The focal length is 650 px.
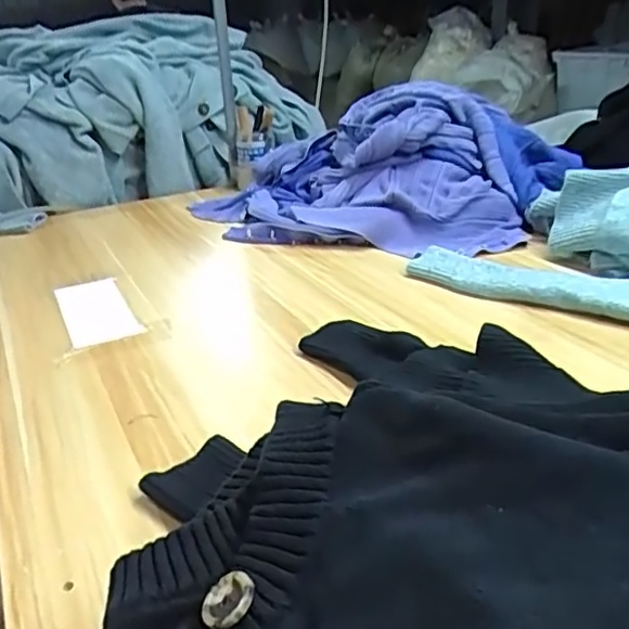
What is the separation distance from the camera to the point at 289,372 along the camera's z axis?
65.3cm

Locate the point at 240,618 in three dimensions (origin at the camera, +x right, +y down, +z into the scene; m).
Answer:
(-0.032, 0.133, 0.285)

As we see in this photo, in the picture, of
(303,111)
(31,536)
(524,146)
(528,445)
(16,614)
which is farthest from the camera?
(303,111)

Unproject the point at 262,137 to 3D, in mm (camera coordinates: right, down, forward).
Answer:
(-96, -330, 1215)

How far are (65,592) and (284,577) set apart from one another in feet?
0.640

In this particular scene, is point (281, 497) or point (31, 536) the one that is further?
point (31, 536)

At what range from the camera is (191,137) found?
1.323 meters

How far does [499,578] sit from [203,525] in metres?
0.159

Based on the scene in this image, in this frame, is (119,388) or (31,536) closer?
(31,536)

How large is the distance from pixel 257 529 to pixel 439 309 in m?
0.490

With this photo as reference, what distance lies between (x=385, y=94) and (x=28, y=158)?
0.642 meters

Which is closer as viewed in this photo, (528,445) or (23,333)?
(528,445)

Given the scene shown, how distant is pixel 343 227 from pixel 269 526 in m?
0.675

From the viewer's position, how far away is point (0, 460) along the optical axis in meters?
0.549

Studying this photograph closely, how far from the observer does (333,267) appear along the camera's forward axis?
2.971ft

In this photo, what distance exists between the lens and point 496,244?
0.940 meters

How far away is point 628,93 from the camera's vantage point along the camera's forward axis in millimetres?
1887

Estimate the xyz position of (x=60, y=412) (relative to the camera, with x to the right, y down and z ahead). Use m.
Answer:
(-0.237, 0.091, 0.608)

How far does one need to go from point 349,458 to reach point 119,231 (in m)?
0.831

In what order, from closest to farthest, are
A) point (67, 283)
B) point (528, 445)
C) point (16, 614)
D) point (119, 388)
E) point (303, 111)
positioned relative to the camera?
point (528, 445)
point (16, 614)
point (119, 388)
point (67, 283)
point (303, 111)

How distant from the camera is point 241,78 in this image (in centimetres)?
138.5

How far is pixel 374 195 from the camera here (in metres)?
0.980

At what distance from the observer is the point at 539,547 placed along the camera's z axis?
0.894 ft
